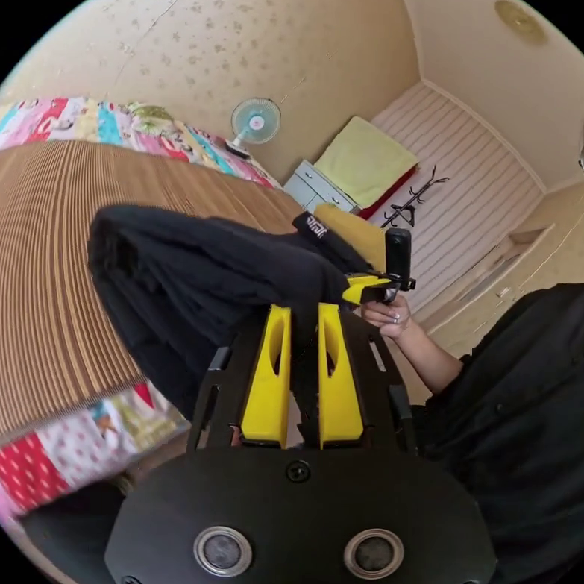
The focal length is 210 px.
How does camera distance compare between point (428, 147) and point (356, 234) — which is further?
point (428, 147)

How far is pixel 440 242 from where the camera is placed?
274.9 cm

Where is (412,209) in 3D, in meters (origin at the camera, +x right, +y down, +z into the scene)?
(1.817, -1.315, 2.797)

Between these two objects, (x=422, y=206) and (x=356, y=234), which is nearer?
(x=356, y=234)

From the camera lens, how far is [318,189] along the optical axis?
118.75 inches

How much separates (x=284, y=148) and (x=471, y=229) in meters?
3.043

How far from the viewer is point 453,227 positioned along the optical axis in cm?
259.0

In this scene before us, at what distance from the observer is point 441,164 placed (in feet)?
8.005

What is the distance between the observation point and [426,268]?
2.938m

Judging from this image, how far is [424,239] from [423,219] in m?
0.308

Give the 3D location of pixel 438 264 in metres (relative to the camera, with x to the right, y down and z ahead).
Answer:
(2.299, -0.482, 2.834)

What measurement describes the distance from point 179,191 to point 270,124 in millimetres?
1536

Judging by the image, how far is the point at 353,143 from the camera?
274.5cm

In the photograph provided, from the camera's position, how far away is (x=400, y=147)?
2426 millimetres

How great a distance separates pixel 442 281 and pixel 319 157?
113.37 inches

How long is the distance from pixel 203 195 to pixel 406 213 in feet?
9.842

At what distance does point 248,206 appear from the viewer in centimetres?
112.4

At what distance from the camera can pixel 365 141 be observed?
2655mm

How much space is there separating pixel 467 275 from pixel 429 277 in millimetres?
623

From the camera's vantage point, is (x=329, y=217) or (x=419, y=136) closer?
(x=329, y=217)

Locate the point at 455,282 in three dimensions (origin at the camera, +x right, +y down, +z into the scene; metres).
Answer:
(2.570, -0.205, 2.714)
